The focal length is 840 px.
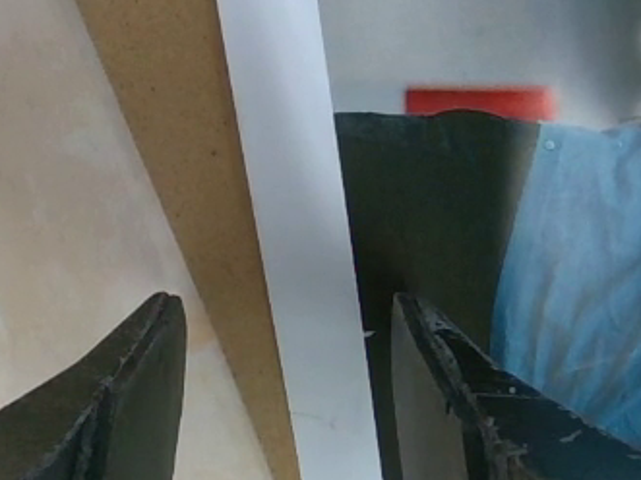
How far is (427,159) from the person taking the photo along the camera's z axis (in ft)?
0.47

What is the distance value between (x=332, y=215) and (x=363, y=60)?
1.10 inches

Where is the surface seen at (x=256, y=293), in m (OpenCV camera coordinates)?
(-0.012, 0.010, 0.156)

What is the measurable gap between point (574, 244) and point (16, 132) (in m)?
0.10

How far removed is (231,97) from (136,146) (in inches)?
0.78

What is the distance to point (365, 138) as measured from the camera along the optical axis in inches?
5.69

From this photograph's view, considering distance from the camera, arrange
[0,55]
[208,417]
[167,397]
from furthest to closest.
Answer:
[208,417], [0,55], [167,397]

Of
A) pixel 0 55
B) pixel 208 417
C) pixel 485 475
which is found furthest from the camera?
pixel 208 417

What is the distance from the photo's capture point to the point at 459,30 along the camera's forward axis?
13.7 cm

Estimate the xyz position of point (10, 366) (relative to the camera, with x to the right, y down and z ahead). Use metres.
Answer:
(-0.062, 0.025, 0.167)

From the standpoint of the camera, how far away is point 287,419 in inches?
6.50

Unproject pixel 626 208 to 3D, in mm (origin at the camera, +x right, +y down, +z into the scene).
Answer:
(52, -6, 145)

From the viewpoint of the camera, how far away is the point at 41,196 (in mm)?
153

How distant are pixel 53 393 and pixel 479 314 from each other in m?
0.08

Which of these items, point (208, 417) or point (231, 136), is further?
point (208, 417)

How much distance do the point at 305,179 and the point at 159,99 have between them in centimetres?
2.9

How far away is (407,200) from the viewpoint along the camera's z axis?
0.485ft

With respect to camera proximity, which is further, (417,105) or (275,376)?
(275,376)

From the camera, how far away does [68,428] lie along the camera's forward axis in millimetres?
86

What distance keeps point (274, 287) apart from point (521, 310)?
0.04 m

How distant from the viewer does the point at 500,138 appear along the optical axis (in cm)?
14.3

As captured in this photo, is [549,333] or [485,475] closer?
[485,475]

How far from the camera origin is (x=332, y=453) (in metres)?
0.17
